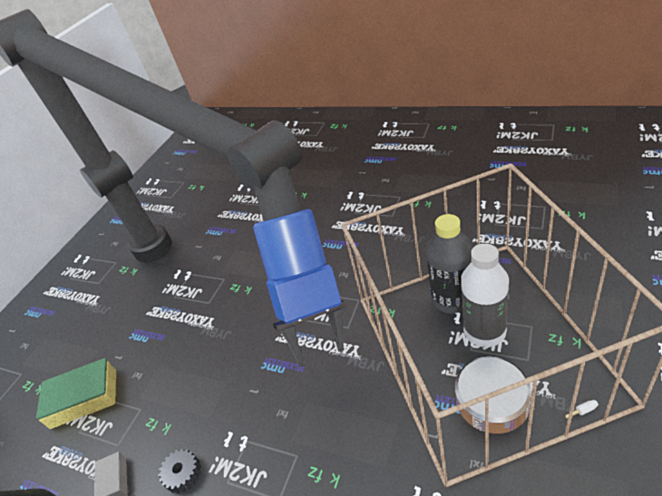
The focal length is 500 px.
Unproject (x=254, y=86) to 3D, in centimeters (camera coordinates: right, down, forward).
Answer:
(-19.2, -40.4, 125.5)

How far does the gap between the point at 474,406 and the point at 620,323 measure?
23.8cm

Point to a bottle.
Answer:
(484, 297)

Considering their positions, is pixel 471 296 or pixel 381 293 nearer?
pixel 471 296

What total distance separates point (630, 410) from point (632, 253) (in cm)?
25.5

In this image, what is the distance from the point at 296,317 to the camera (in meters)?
0.555

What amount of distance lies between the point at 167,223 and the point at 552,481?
0.796 meters

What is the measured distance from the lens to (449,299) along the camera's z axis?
69.6 cm

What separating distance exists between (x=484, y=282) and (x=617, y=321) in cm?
20.8

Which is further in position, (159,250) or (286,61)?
(286,61)

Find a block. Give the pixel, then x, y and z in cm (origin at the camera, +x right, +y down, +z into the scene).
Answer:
[110,480], at (-27.0, 28.4, 62.1)

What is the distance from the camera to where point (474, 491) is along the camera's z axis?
1.794 feet

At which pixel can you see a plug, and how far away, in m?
(584,408), 0.576 m

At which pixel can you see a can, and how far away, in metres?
[501,406], 0.570 metres

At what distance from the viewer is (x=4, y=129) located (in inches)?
40.83

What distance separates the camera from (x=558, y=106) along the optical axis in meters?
1.023

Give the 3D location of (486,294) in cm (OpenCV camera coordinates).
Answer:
(18.3, 5.5, 59.6)

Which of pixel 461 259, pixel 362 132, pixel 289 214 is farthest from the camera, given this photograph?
pixel 362 132

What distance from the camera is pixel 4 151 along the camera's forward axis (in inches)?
41.04

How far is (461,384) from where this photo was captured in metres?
0.599

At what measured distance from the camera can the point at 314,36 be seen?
1.102 m
